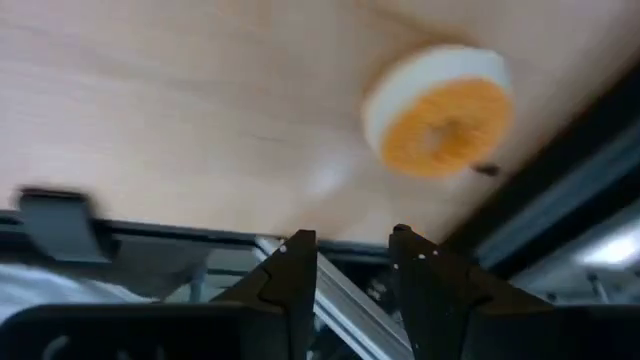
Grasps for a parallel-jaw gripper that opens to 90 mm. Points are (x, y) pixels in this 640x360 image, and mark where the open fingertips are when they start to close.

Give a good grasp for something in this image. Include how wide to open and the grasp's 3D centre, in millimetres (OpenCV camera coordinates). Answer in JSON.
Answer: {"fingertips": [[420, 186], [455, 17]], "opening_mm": 78, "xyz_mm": [43, -24, 124]}

